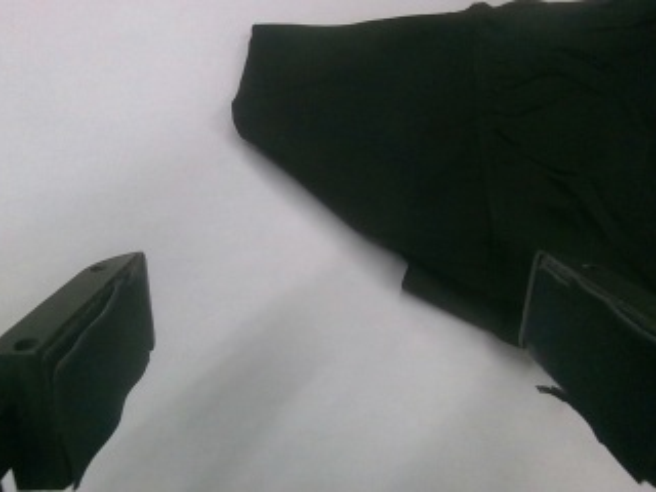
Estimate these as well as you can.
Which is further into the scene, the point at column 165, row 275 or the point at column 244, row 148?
point at column 244, row 148

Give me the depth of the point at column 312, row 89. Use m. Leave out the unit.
0.194

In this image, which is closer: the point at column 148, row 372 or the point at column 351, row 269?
point at column 148, row 372

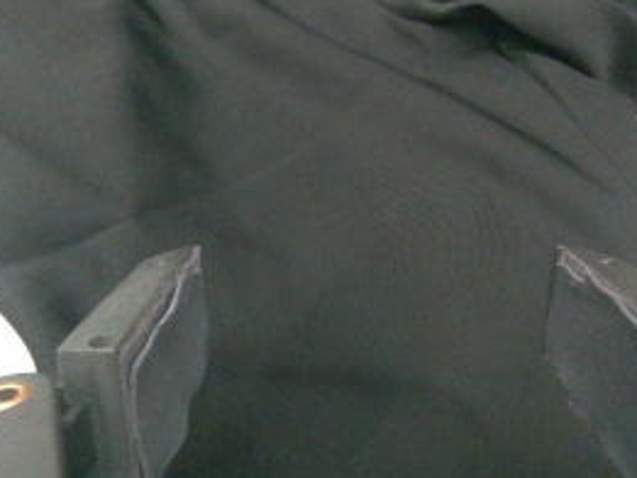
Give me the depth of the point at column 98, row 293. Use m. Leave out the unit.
0.137

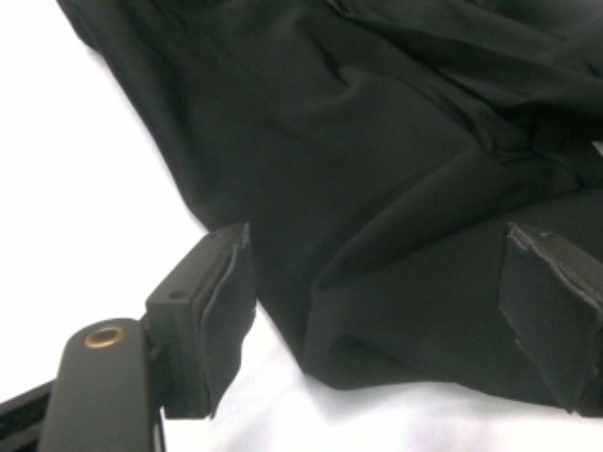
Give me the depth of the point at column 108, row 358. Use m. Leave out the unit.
0.064

